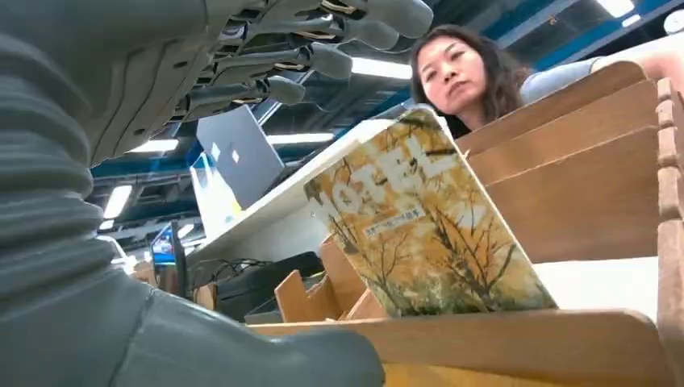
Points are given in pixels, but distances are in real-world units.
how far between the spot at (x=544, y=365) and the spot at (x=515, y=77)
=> Around 82 cm.
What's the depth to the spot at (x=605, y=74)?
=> Around 17 cm.
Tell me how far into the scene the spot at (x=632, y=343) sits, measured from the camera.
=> Around 6 cm.
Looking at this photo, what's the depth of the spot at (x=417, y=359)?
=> Around 10 cm.
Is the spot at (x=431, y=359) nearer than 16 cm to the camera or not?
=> Yep.
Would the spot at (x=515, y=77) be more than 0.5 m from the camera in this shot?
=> Yep.
